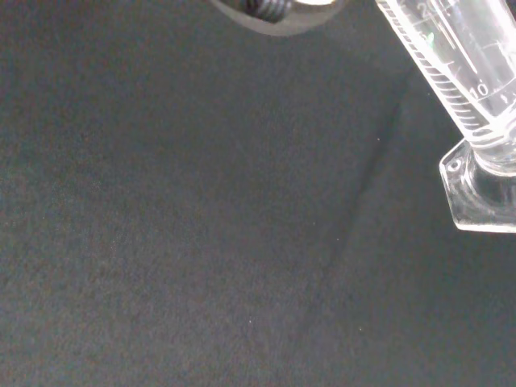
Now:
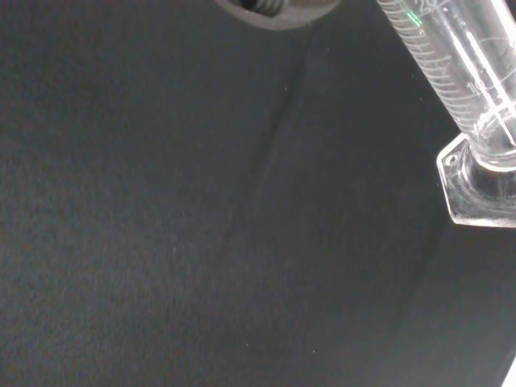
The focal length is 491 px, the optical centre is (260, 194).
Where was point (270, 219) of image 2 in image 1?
[363, 291]
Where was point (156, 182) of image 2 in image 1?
[229, 244]
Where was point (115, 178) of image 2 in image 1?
[185, 239]
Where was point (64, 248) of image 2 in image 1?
[128, 316]
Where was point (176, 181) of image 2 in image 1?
[251, 243]
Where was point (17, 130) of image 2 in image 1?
[84, 187]
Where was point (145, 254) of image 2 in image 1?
[217, 326]
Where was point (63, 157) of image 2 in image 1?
[130, 216]
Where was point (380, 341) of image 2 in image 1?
out of view
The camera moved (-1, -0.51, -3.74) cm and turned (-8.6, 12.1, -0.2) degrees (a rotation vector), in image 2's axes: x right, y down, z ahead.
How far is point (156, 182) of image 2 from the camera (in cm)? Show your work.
In image 1: (229, 244)
Lens distortion: small
Corrected for the turn = (229, 244) rotated by (8.6, -12.1, 0.2) degrees = (122, 170)
Shift in x = 122 - 156 = -34 px
Pixels from centre = 122 - 260 = -138 px
Depth = (focal length * move right - pixels from centre * move ahead) / shift = (491 * (-1) - (-138) * (-3.74)) / (-34) = (-491 - 516.12) / (-34) = -1007.12 / (-34) = 29.6 cm
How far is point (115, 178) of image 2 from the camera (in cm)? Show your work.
In image 1: (185, 239)
Lens distortion: small
Corrected for the turn = (185, 239) rotated by (8.6, -12.1, 0.2) degrees = (74, 165)
Shift in x = 74 - 115 = -41 px
Pixels from centre = 74 - 260 = -186 px
Depth = (focal length * move right - pixels from centre * move ahead) / shift = (491 * (-1) - (-186) * (-3.74)) / (-41) = (-491 - 695.64) / (-41) = -1186.64 / (-41) = 28.9 cm
